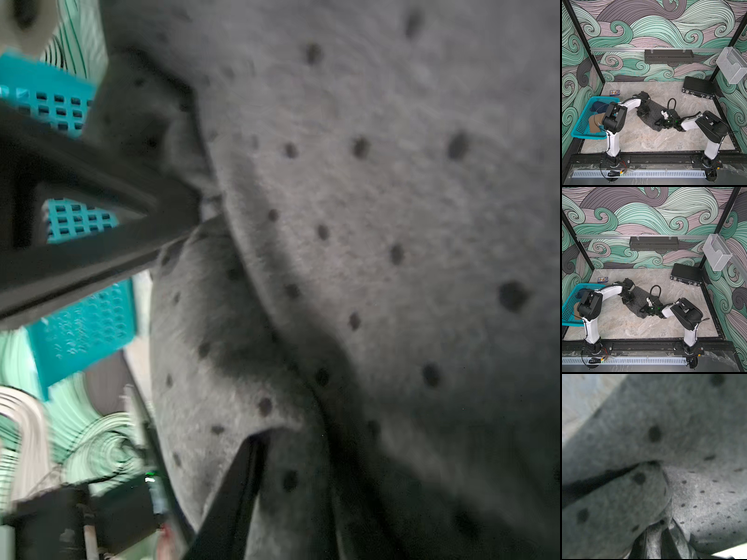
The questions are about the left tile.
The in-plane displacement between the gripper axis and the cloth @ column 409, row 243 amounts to 1.0 inches to the right and 2.6 inches up.
